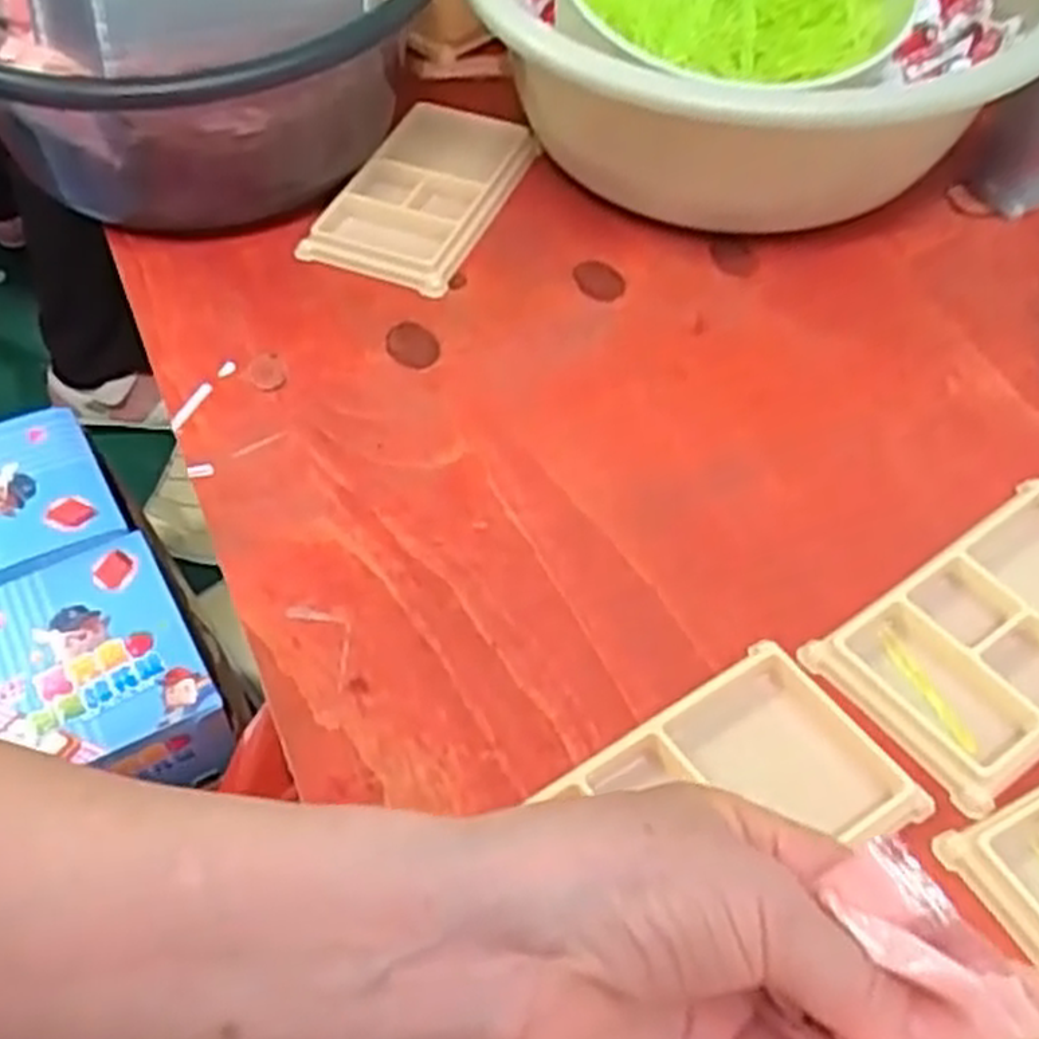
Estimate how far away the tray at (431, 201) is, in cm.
53.8
